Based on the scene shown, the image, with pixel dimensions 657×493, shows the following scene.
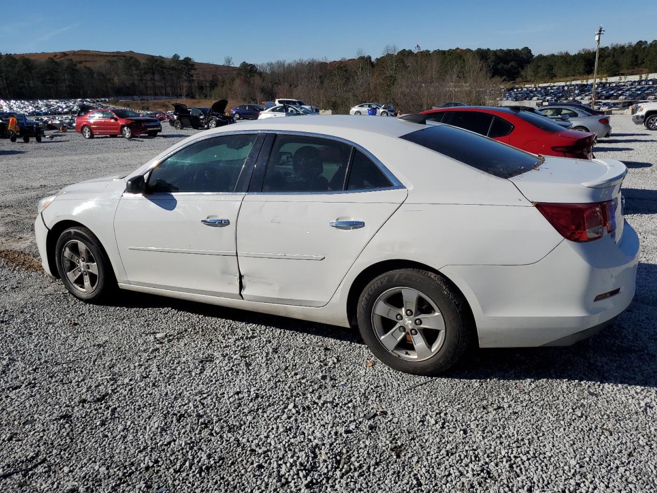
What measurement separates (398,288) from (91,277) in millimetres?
2900

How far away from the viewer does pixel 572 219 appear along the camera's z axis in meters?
2.94

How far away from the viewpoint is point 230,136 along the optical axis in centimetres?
411

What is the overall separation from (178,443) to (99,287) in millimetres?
2273

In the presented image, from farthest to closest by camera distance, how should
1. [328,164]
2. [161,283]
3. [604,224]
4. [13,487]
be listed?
[161,283]
[328,164]
[604,224]
[13,487]

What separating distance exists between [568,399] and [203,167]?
9.86ft

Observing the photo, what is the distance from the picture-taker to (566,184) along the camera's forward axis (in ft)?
10.1

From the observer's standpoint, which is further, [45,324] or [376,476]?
[45,324]

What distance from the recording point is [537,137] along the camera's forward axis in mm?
8611

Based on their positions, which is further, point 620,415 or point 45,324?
point 45,324

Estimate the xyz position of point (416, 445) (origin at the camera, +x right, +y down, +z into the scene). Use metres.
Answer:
(0.46, 1.03, 2.76)

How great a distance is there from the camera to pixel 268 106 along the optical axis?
47465mm

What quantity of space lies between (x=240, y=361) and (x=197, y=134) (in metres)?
1.87

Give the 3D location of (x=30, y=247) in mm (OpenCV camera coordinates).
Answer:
(-3853, 7, 6943)

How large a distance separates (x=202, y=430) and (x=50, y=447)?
2.56 ft

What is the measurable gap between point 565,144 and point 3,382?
26.1 ft

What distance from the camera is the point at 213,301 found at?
414cm

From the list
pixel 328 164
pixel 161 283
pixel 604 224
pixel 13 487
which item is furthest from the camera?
pixel 161 283

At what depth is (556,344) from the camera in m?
3.10

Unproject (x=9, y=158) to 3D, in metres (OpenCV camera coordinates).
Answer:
(-11.83, -3.28, 19.99)

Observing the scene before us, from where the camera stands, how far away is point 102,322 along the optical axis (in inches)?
175

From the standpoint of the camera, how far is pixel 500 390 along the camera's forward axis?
3.24 metres

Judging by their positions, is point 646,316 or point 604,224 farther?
point 646,316
